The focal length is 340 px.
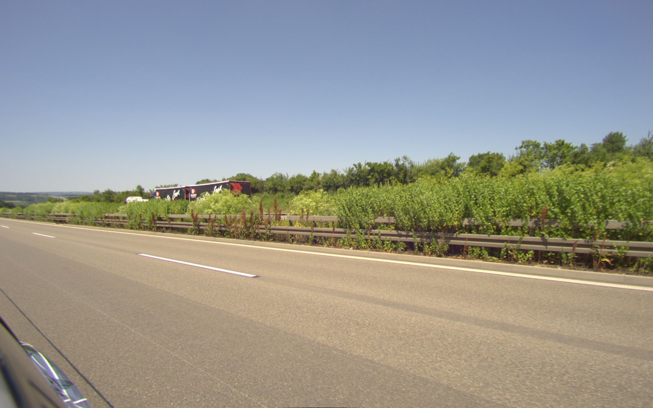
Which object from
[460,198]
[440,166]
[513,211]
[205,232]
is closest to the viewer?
[513,211]

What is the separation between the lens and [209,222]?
16807 millimetres

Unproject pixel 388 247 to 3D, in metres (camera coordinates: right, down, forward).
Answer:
(2.10, 1.35, 10.69)

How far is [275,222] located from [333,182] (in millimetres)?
30902

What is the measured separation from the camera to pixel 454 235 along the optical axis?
9293 mm

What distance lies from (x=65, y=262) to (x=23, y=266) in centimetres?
90

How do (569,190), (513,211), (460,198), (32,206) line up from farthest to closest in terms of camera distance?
(32,206) > (460,198) > (513,211) > (569,190)

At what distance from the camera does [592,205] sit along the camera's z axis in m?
7.41

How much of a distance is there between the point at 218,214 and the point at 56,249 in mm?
7313

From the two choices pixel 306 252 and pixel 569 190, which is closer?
pixel 569 190

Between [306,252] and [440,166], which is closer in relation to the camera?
[306,252]

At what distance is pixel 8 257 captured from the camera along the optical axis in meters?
11.0

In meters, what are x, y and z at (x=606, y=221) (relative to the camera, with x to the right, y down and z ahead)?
(6.03, 0.38, 7.18)

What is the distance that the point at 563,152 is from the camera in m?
29.5

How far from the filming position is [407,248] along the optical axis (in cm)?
1131

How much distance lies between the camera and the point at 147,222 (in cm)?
2192

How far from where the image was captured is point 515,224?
8.51 meters

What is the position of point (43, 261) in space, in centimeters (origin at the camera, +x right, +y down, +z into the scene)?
(-819, 168, 999)

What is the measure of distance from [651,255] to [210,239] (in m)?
15.3

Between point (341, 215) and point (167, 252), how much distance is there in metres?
6.44

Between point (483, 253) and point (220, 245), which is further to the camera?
point (220, 245)

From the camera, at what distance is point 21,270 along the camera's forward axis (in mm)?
8558

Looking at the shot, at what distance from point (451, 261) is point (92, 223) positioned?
30684 mm
